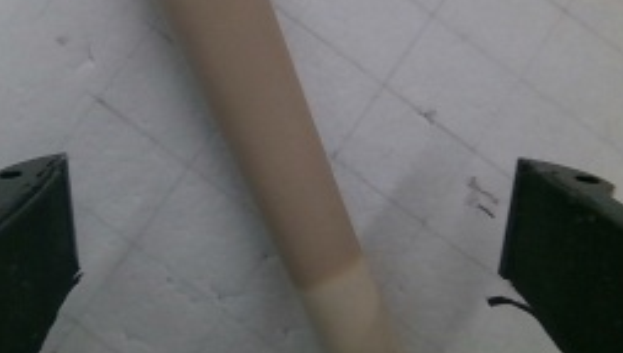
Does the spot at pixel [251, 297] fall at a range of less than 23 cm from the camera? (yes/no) Yes.
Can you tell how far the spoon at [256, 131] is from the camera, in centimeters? The spoon at [256, 131] is at a depth of 9.8 cm.
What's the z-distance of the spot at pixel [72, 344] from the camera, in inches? From where the picture was taken, the spot at pixel [72, 344] is about 4.0 in away.
